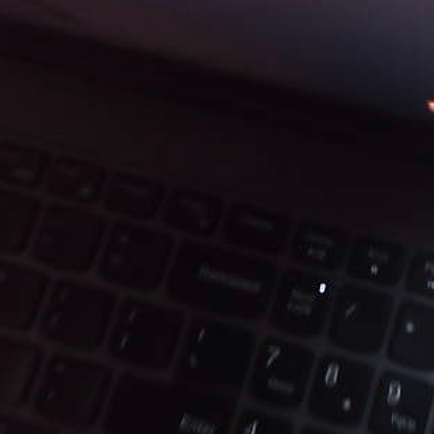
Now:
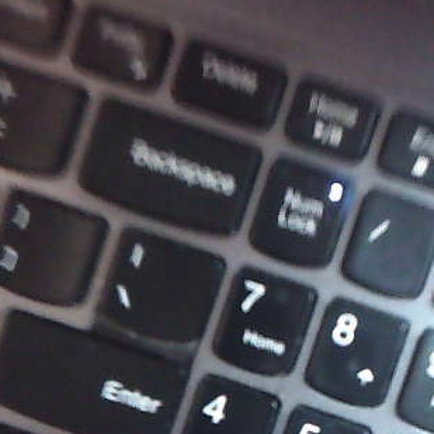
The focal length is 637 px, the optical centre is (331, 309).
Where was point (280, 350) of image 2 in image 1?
[291, 390]
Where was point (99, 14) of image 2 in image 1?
[179, 194]
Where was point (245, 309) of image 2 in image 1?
[268, 365]
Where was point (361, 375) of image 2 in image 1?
[344, 404]
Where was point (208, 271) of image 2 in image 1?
[245, 342]
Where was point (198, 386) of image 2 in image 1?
[240, 418]
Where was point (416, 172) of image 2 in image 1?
[371, 273]
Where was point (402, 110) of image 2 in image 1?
[361, 236]
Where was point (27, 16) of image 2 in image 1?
[137, 197]
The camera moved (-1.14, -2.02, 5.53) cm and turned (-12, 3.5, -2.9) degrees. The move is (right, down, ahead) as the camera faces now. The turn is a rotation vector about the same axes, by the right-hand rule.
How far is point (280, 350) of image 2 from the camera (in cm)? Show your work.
Match in image 1: (291, 390)
Lens distortion: small
Corrected for the turn = (291, 390) rotated by (12, -3.5, 2.9) degrees = (251, 253)
Shift in y = 253 - 350 = -97 px
Pixels from centre = 253 - 309 = -56 px
Depth = (focal length * move down - pixels from centre * move ahead) / shift = (637 * (-2.02) - (-56) * 5.53) / (-97) = (-1286.74 - (-309.68)) / (-97) = -977.06 / (-97) = 10.1 cm
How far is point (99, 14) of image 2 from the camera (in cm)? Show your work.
Match in image 1: (179, 194)
Lens distortion: small
Corrected for the turn = (179, 194) rotated by (12, -3.5, 2.9) degrees = (136, 36)
Shift in x = 136 - 99 = 37 px
Pixels from centre = 136 - 331 = -195 px
Depth = (focal length * move right - pixels from centre * move ahead) / shift = (637 * (-1.14) - (-195) * 5.53) / 37 = (-726.18 - (-1078.35)) / 37 = 352.17 / 37 = 9.5 cm
